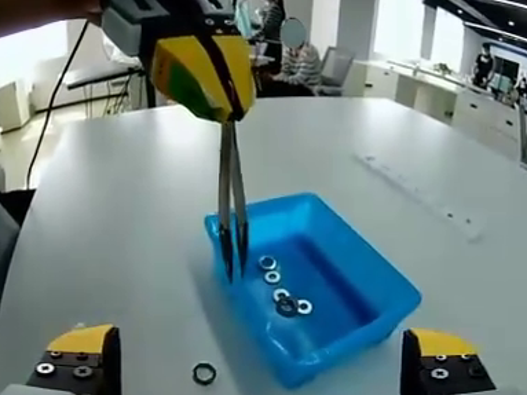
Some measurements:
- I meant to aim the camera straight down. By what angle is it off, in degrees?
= 58
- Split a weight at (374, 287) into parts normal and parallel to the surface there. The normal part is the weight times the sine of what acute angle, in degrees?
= 9
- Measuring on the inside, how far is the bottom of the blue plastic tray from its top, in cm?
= 5.1
